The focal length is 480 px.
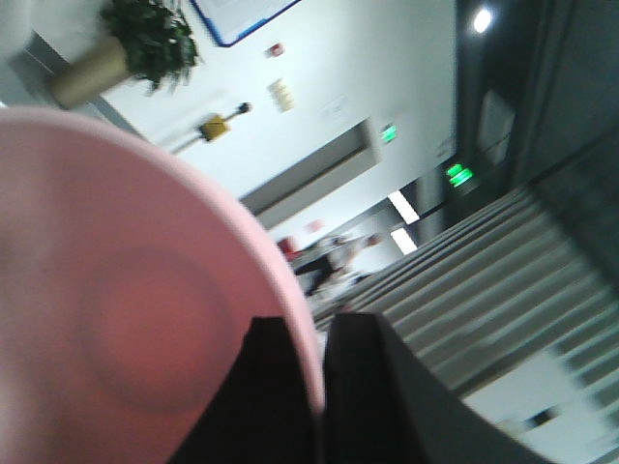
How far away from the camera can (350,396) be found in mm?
88

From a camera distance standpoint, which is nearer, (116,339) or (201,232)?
(201,232)

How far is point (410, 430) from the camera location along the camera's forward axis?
7.4 cm

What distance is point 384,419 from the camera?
0.273 feet

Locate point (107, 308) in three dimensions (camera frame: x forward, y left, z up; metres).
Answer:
(0.159, 0.066, -0.029)

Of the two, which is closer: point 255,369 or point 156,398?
point 255,369

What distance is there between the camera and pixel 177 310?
158 mm

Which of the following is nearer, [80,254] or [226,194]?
[226,194]

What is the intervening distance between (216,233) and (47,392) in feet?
0.265

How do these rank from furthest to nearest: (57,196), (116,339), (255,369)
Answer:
(116,339) > (57,196) > (255,369)

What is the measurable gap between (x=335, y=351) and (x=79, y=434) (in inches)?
4.14

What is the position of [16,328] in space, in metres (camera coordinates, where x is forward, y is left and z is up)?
(0.152, 0.092, -0.034)

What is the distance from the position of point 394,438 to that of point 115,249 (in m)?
0.109

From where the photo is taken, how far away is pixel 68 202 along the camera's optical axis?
5.45 inches

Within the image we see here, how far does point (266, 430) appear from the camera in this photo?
0.258 feet

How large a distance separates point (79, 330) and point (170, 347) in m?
0.030

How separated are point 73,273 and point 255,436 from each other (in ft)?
0.345

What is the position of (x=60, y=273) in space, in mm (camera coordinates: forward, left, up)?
(155, 79, -17)

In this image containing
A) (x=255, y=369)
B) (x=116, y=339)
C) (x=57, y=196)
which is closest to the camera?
(x=255, y=369)

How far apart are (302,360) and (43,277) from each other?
0.101m

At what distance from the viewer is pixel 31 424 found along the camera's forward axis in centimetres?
15.2

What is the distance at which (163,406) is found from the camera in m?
0.160

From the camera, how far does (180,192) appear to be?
0.124 metres
